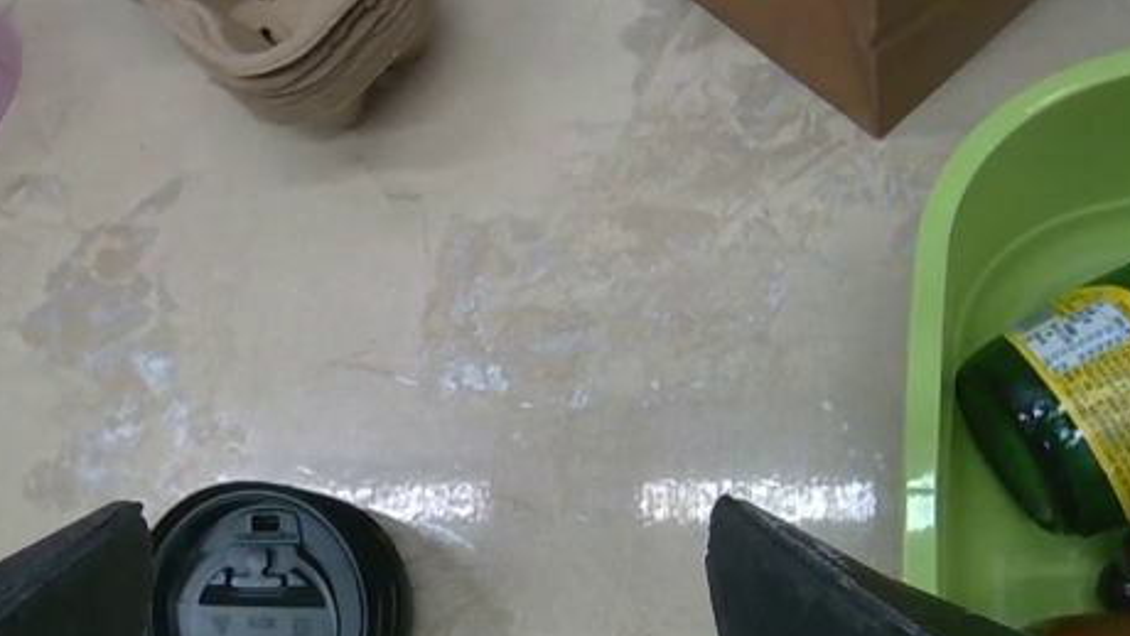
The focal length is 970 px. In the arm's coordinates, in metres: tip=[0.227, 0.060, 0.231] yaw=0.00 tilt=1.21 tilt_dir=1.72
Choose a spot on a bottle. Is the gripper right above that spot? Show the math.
Bottle: at (1091, 403)
Spot straight below the gripper: (664, 629)
Offset right in the image ≈ 0.128 m
Offset up in the image ≈ 0.049 m
Image right, in the arm's axes = (cos(yaw), sin(yaw)) = (cos(0.00), sin(0.00)) = (1.000, 0.000)
Image up, in the arm's axes = (-sin(yaw), cos(yaw)) = (0.000, 1.000)
Move = offset right × image right + offset up × image up = 0.128 × (1.000, 0.000) + 0.049 × (0.000, 1.000) = (0.128, 0.049) m
Target = tip + move = (0.227, 0.060) + (0.128, 0.049) = (0.355, 0.109) m
Distance to move = √(0.128² + 0.049²) = 0.137 m
Lined up (within 0.02 m)? 0.137 ≥ 0.02, so no
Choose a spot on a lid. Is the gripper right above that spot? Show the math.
Lid: at (273, 615)
Spot straight below the gripper: (664, 629)
Offset right in the image ≈ -0.129 m
Offset up in the image ≈ 0.004 m
Image right, in the arm's axes = (cos(yaw), sin(yaw)) = (cos(0.00), sin(0.00)) = (1.000, 0.000)
Image up, in the arm's axes = (-sin(yaw), cos(yaw)) = (0.000, 1.000)
Move = offset right × image right + offset up × image up = -0.129 × (1.000, 0.000) + 0.004 × (0.000, 1.000) = (-0.129, 0.004) m
Target = tip + move = (0.227, 0.060) + (-0.129, 0.004) = (0.098, 0.064) m
Distance to move = √((-0.129)² + 0.004²) = 0.129 m
Lined up (within 0.02 m)? 0.129 ≥ 0.02, so no
